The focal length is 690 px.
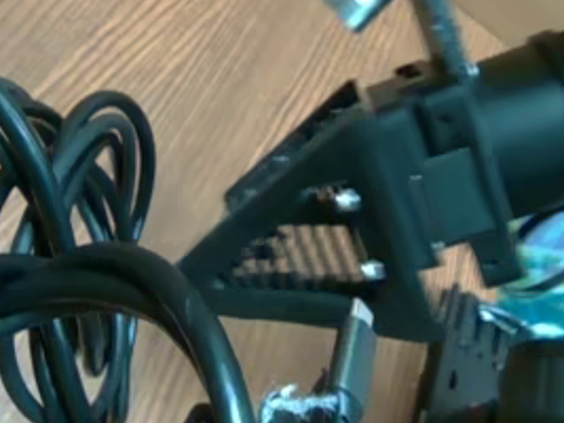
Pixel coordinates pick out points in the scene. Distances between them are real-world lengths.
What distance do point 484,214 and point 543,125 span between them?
0.037m

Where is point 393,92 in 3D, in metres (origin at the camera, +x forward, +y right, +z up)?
(0.208, 0.034, 0.036)

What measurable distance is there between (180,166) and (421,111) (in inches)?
14.02

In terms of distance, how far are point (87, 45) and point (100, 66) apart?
0.022m

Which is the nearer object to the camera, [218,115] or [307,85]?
[218,115]

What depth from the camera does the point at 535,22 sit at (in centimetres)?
83.2

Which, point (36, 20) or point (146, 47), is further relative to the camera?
point (146, 47)

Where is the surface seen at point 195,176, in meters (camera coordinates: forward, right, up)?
(0.533, -0.068, 0.027)

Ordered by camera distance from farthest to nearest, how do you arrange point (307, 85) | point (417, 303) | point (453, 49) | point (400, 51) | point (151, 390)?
point (400, 51)
point (307, 85)
point (151, 390)
point (453, 49)
point (417, 303)

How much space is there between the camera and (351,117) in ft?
0.604

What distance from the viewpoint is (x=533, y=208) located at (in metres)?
0.227

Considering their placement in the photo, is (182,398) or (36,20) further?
(36,20)

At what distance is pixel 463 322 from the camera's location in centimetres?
57.4

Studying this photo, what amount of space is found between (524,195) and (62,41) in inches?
16.34

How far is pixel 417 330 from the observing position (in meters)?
0.195

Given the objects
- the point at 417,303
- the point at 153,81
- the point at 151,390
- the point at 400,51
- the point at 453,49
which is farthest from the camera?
the point at 400,51

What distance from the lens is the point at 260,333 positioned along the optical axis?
1.638 ft

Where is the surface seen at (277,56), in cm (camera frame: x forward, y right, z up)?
(64.5, -0.4, 14.7)

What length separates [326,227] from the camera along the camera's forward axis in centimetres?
19.7

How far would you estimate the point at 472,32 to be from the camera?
32.92 inches

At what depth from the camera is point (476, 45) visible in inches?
32.60

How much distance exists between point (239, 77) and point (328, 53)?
0.119 meters

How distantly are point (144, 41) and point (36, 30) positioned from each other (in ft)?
0.292
